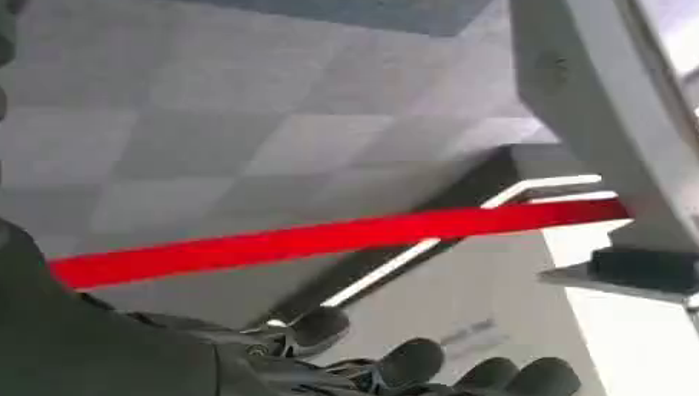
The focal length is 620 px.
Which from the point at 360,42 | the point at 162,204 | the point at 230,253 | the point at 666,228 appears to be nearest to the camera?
the point at 230,253

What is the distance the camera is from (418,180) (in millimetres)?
3152

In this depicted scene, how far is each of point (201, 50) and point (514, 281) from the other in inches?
76.70

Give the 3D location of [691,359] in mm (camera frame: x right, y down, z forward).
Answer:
(1760, 834, 3001)

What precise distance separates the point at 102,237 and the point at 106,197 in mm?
415

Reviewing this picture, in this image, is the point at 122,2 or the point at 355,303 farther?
the point at 355,303

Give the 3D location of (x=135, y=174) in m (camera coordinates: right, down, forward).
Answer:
(-0.762, -0.084, 2.338)

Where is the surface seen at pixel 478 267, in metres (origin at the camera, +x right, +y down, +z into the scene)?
(0.682, 0.366, 3.206)

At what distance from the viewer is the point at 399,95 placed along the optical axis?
2291 mm

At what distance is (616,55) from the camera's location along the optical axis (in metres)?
1.213

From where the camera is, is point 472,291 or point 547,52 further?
point 472,291

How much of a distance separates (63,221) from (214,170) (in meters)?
0.620

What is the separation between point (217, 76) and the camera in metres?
1.898

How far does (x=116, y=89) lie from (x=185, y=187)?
2.494 ft

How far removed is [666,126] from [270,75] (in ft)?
3.911

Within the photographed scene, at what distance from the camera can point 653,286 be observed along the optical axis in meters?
0.976

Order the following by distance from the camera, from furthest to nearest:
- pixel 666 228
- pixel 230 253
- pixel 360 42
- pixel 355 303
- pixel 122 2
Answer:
pixel 355 303 → pixel 360 42 → pixel 122 2 → pixel 666 228 → pixel 230 253

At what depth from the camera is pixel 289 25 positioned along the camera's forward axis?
5.762ft

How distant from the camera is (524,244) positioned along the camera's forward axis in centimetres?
299.1

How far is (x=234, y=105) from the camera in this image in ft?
6.792

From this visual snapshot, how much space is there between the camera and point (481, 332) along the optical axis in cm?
318.2

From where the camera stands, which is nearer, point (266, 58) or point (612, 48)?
point (612, 48)

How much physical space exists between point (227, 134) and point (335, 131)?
41.9 centimetres
